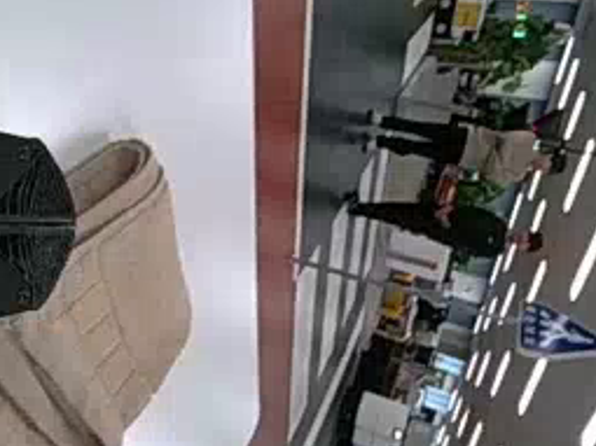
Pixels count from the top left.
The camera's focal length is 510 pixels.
The estimated depth of the spot at (244, 444) from the camera is 0.82 m.
Seen from the camera, the spot at (585, 311) lies at a depth of 6.46 m.
From where the picture was taken, the spot at (136, 187) is about 0.33 m away.
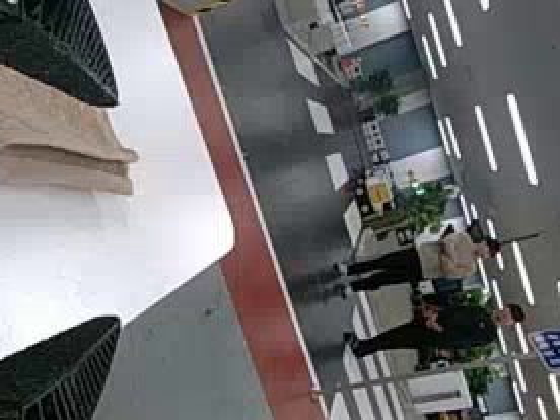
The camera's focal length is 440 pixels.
The estimated depth of the spot at (234, 341) from the camera is 2.43 m.
Seen from the camera, the spot at (384, 151) lies at a depth of 12.35 m.
From where the picture was taken, the spot at (429, 173) is about 12.07 m away.
